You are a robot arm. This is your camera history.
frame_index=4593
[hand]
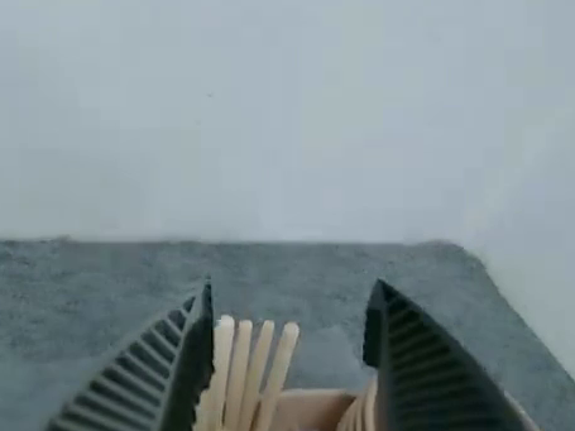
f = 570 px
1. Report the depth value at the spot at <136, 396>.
0.091 m
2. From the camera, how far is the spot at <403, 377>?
0.098 m
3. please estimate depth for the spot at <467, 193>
0.679 m
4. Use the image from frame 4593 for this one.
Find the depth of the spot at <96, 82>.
0.364 m
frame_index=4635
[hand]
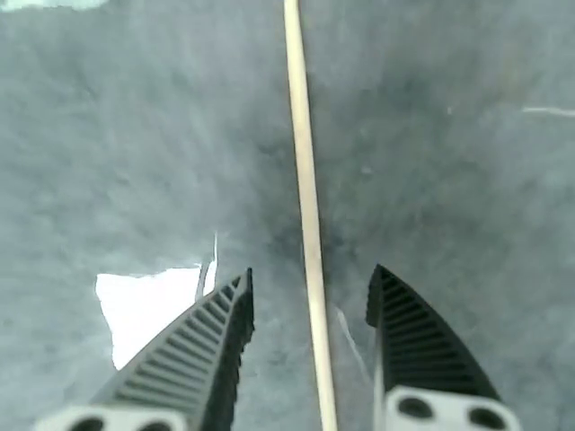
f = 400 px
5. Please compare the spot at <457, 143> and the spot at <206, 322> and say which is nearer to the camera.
The spot at <206, 322>
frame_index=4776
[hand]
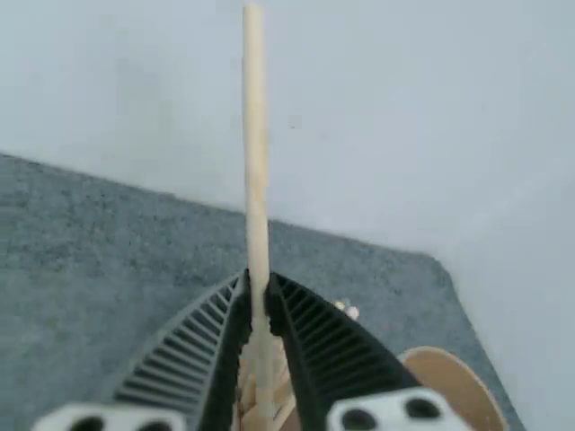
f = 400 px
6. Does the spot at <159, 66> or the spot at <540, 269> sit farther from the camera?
The spot at <540, 269>
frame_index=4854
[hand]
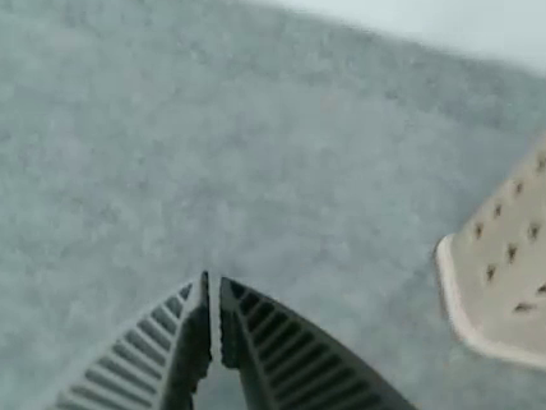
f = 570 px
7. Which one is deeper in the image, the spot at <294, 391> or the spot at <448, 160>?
The spot at <448, 160>
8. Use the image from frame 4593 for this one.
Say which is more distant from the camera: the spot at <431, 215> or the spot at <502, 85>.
The spot at <431, 215>
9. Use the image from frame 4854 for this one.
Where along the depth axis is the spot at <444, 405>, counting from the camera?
0.249 m
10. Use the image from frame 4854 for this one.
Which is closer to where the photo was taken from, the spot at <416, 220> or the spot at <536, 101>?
The spot at <416, 220>
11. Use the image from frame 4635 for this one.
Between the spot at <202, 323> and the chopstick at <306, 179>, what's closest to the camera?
The spot at <202, 323>
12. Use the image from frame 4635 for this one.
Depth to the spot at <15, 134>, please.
0.139 m
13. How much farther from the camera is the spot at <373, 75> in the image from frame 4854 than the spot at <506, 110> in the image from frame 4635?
0.283 m
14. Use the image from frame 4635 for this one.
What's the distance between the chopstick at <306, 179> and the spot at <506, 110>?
0.073 m
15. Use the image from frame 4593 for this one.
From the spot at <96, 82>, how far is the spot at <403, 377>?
0.323 m
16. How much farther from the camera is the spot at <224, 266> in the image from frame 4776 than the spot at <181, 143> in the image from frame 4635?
0.280 m
